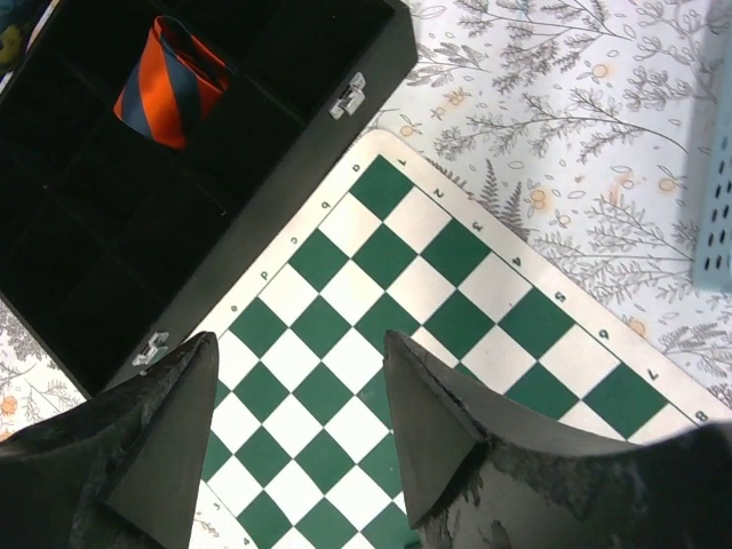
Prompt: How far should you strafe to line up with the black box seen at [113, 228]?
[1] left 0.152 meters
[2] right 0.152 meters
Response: 1

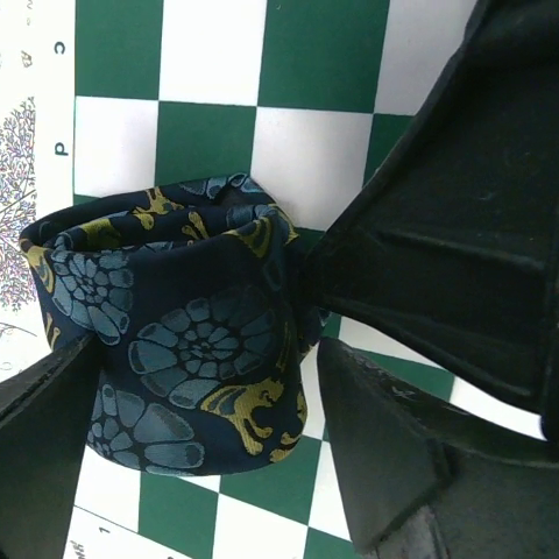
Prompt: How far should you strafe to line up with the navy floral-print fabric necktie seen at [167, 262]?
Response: Left 0.009 meters.

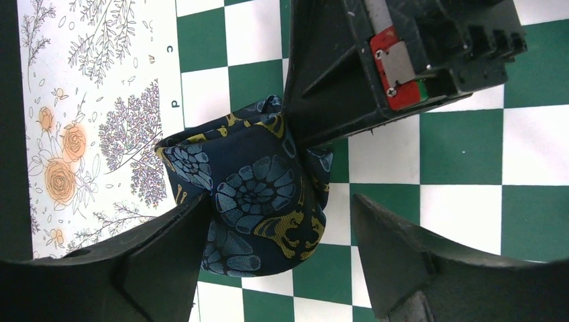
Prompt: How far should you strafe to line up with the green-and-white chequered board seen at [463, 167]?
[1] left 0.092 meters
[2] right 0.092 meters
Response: 2

